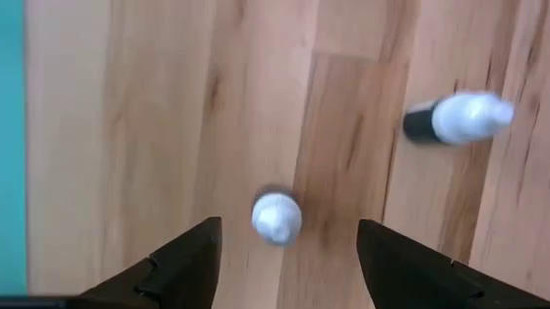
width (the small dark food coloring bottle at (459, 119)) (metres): 0.018
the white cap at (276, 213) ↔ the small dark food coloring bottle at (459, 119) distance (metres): 0.069
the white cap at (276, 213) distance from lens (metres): 0.101
